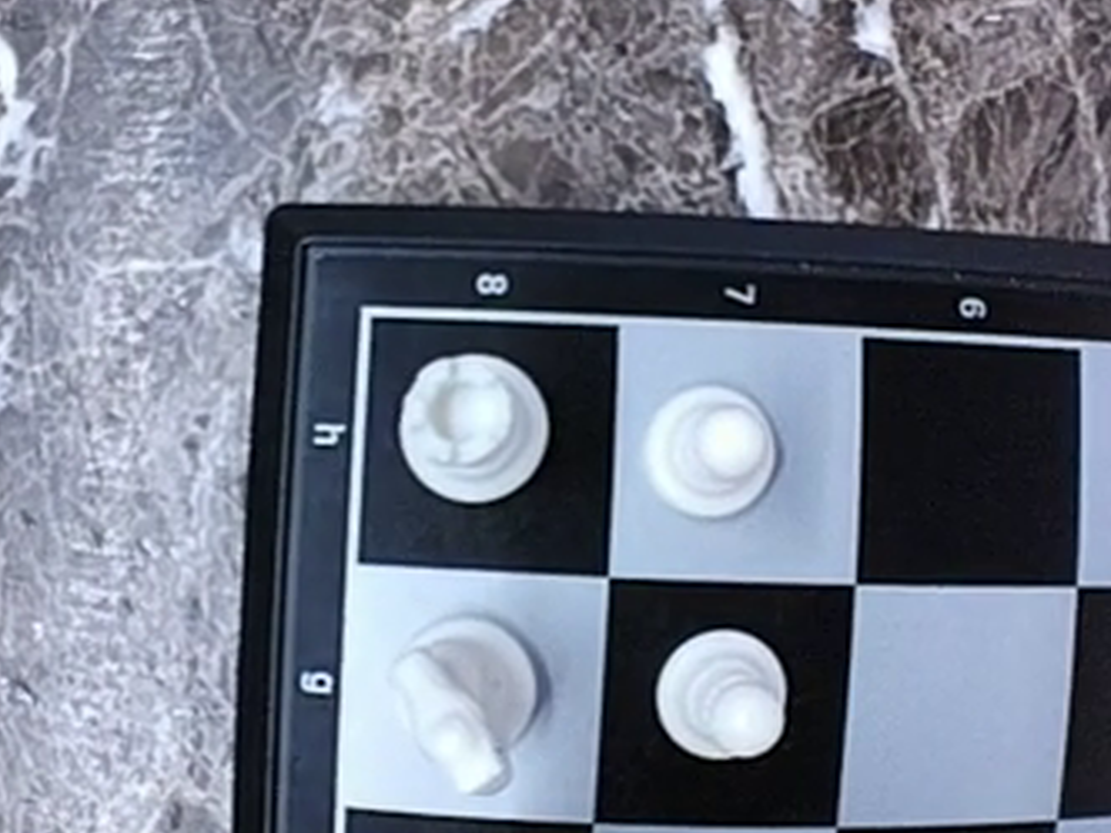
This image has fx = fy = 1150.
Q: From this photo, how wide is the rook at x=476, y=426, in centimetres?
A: 1.8 centimetres
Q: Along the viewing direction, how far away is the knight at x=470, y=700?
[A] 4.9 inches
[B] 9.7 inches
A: A
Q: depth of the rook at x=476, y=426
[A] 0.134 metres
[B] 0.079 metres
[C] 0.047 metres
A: A
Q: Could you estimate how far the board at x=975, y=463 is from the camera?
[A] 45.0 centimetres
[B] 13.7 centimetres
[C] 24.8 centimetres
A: B
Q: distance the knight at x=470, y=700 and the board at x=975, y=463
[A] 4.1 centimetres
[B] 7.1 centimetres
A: B
